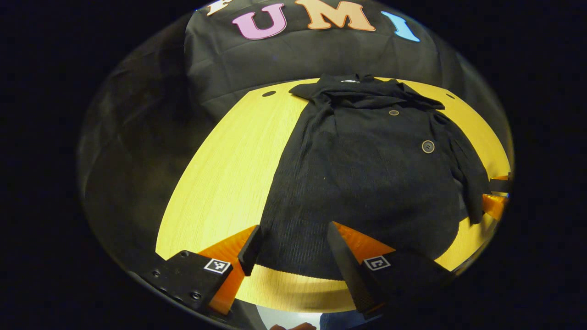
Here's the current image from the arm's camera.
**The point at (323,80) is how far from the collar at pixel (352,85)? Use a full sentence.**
The 3D distance between the collar at pixel (352,85) and the point at (323,80) comes to 23.3 centimeters.

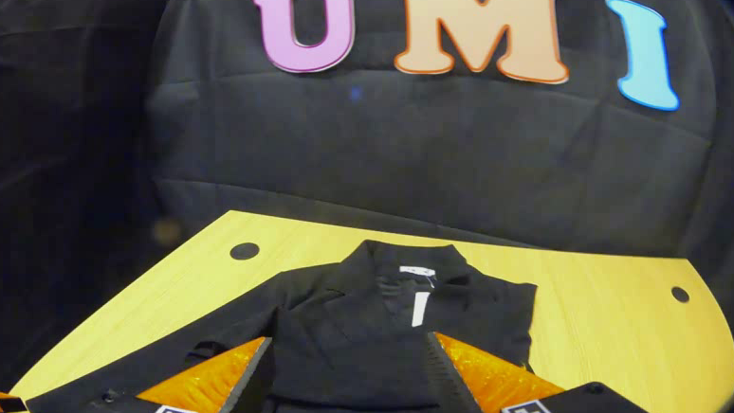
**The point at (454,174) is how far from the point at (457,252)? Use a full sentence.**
The 3D distance between the point at (457,252) and the point at (454,174) comes to 24.7 centimeters.

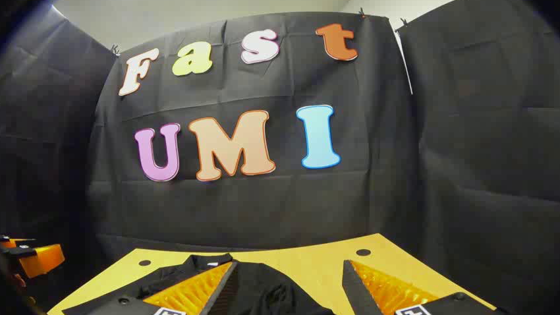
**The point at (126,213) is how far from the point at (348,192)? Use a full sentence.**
The 3D distance between the point at (348,192) and the point at (126,213) comes to 109.3 centimeters.

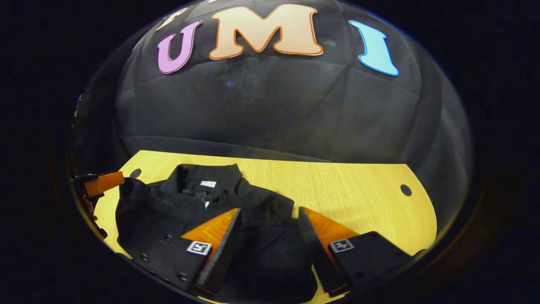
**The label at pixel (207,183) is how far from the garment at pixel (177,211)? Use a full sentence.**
The 3D distance between the garment at pixel (177,211) and the label at pixel (207,183) comes to 8.7 centimeters.

